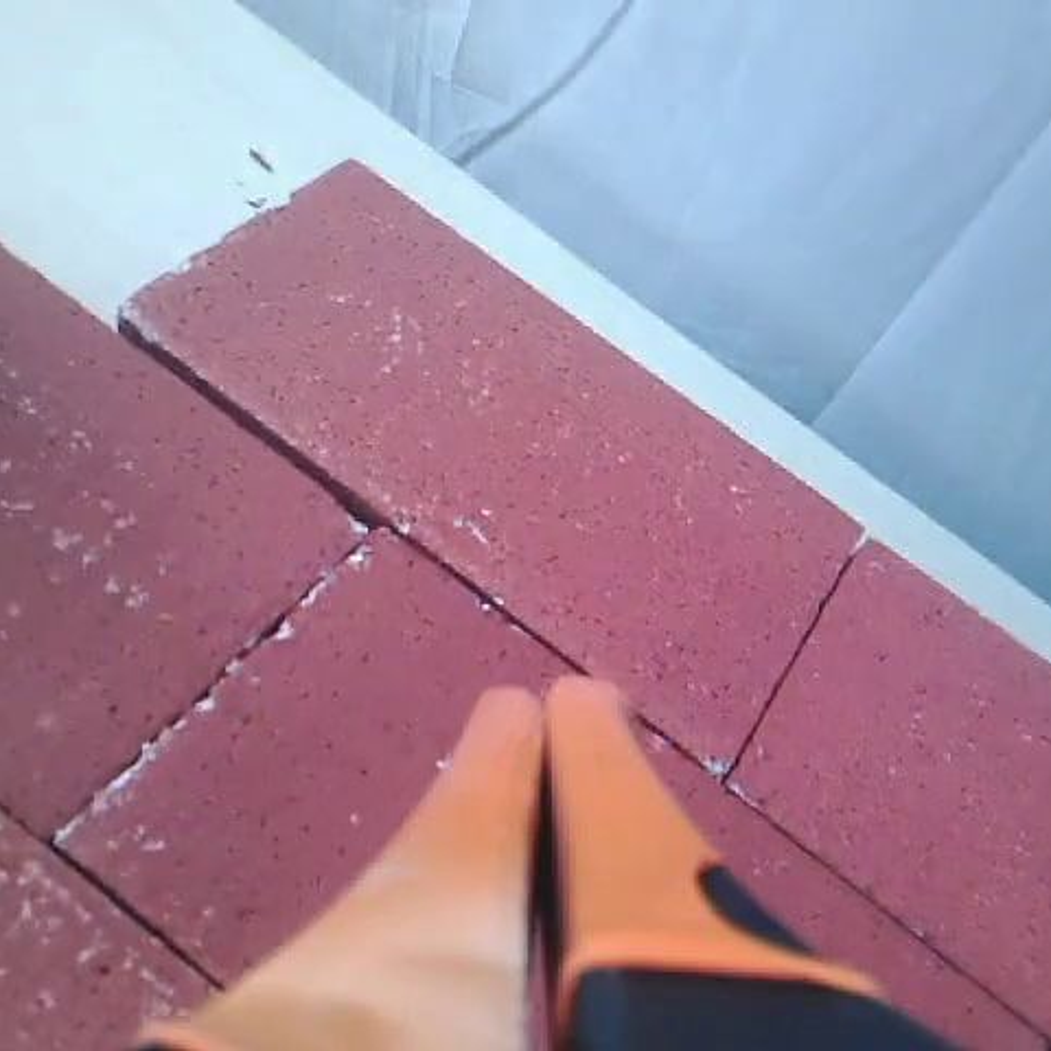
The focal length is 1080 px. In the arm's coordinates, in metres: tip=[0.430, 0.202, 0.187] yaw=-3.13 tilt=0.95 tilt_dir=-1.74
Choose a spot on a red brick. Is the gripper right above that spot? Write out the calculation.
Red brick: pixel (1012, 819)
Spot straight below the gripper: (364, 983)
Error right in the image: about 0.192 m
Error up in the image: about 0.057 m
Image right, in the arm's axes = (cos(yaw), sin(yaw)) = (cos(-3.13), sin(-3.13)) = (-1.000, -0.012)
Image up, in the arm's axes = (-sin(yaw), cos(yaw)) = (0.012, -1.000)
Move = error right * image right + error up * image up = 0.192 * (-1.000, -0.012) + 0.057 * (0.012, -1.000) = (-0.191, -0.059) m
New position = tip + move = (0.430, 0.202) + (-0.191, -0.059) = (0.239, 0.143) m
Length of the move = sqrt((-0.191)^2 + (-0.059)^2) = 0.200 m
Lined up (within 0.02 m)? 0.200 >= 0.02, so no
